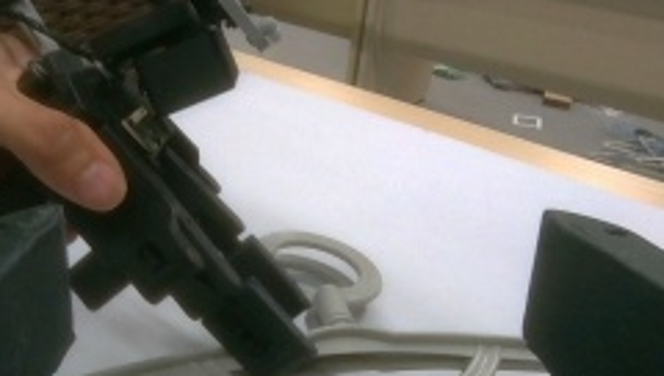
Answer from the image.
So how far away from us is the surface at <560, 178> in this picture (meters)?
0.478
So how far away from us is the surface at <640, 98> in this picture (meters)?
1.635
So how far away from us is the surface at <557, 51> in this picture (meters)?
1.685
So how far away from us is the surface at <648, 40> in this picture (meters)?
1.572
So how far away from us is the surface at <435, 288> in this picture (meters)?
0.337
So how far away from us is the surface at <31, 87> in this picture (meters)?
0.173
